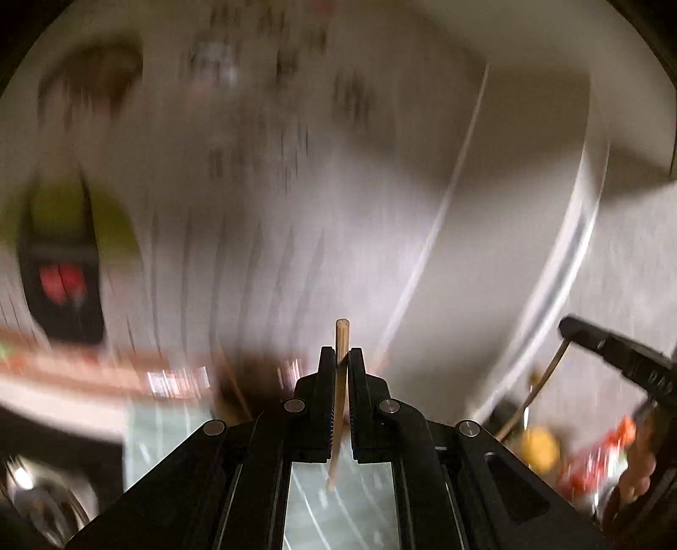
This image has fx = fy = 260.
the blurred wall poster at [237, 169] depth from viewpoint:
9in
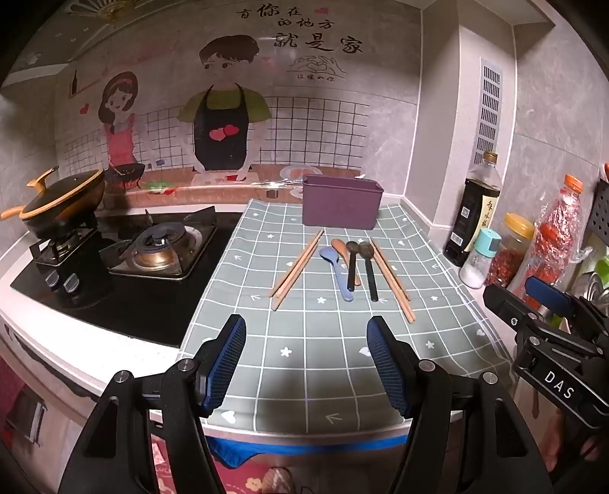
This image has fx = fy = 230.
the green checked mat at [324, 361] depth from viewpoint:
10in
